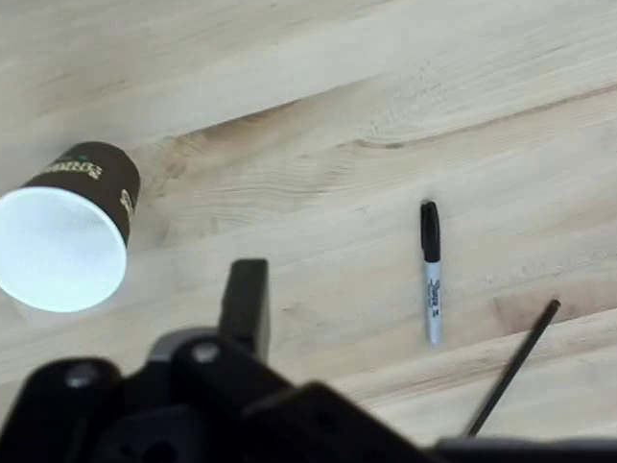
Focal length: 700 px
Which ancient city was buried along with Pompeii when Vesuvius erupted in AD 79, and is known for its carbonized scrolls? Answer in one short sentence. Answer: That city was Herculaneum.
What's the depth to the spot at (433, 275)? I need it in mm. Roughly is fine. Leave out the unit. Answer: 555
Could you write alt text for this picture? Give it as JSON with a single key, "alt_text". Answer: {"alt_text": "A wooden surface with a cup, a marker and a thin black stick, seen past dark gripper parts at the bottom edge."}
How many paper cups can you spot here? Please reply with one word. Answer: One
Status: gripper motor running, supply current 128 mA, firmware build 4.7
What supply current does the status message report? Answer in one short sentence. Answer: The reported supply current is 128 mA.
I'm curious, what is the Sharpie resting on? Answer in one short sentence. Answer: The Sharpie is resting on a light wooden surface.
